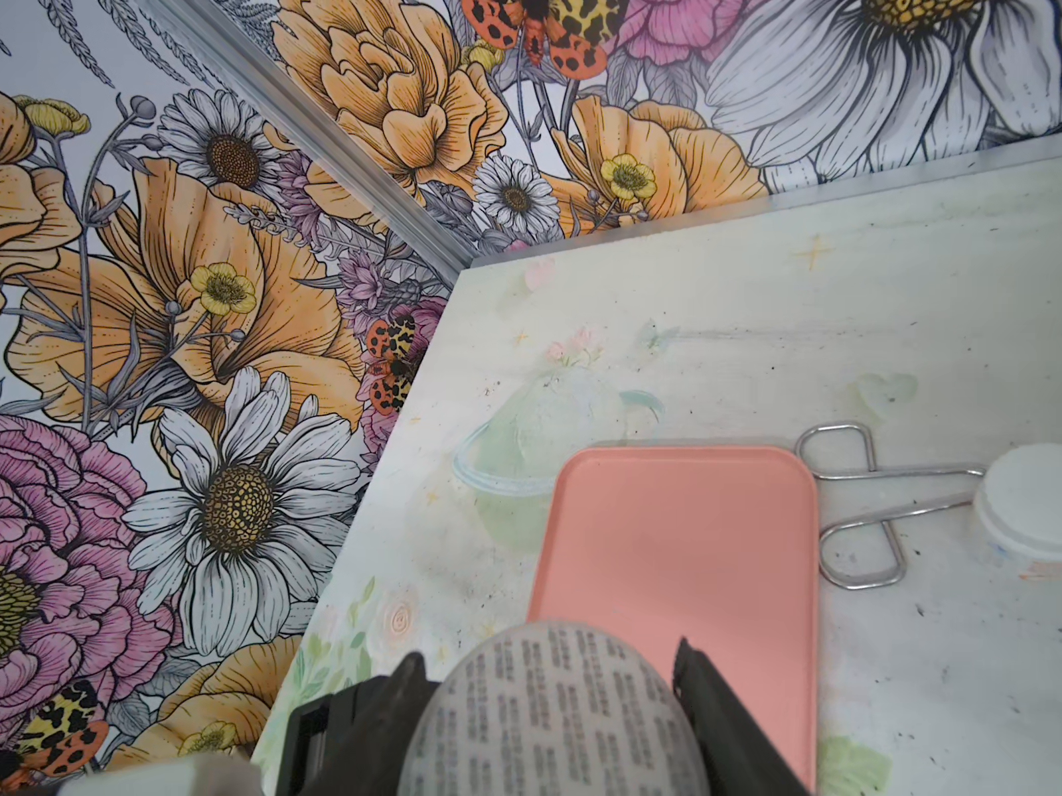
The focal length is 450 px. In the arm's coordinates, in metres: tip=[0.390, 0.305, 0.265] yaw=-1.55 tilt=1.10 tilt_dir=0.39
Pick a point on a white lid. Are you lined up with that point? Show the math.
White lid: pixel (1057, 495)
Where the gripper would land if it went straight down: (559, 670)
Gap right in the picture ≈ 0.129 m
Gap up in the picture ≈ 0.065 m
Picture right, in the arm's axes = (cos(yaw), sin(yaw)) = (cos(-1.55), sin(-1.55)) = (0.021, -1.000)
Picture up, in the arm's axes = (-sin(yaw), cos(yaw)) = (1.000, 0.021)
Move = gap right × picture right + gap up × picture up = 0.129 × (0.021, -1.000) + 0.065 × (1.000, 0.021) = (0.068, -0.128) m
Target = tip + move = (0.390, 0.305) + (0.068, -0.128) = (0.458, 0.177) m
Length of the move = √(0.068² + (-0.128)²) = 0.145 m
Lined up (within 0.02 m)? 0.145 ≥ 0.02, so no
